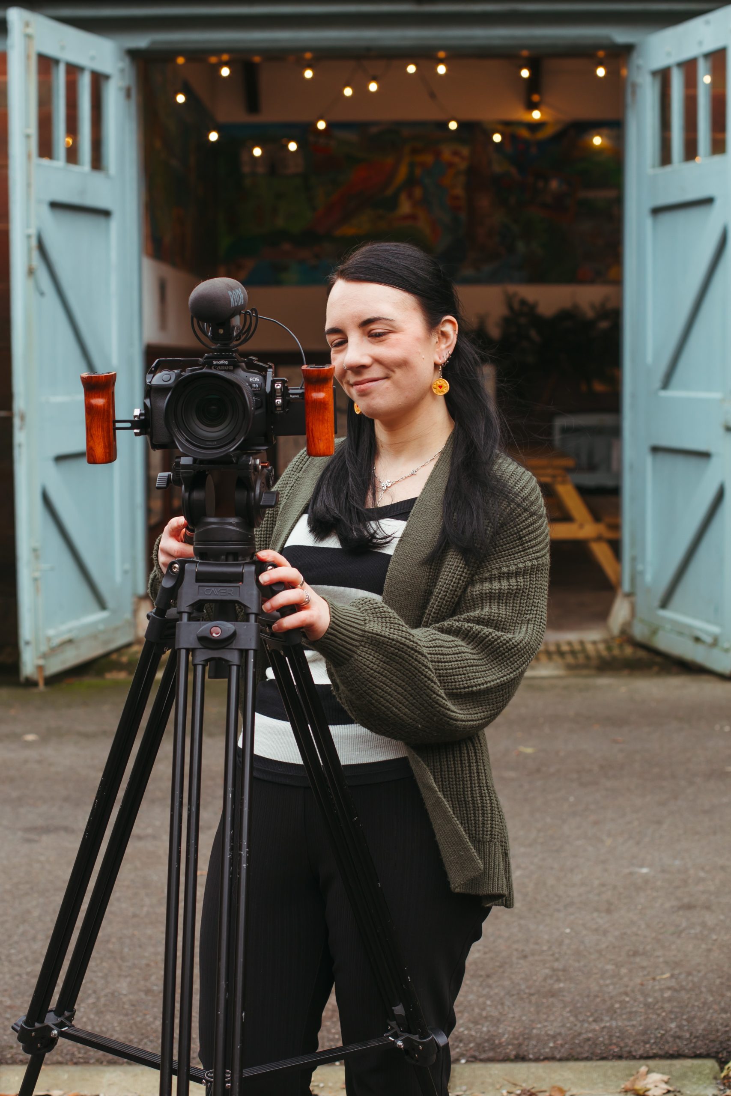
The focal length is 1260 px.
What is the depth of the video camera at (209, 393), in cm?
177.5
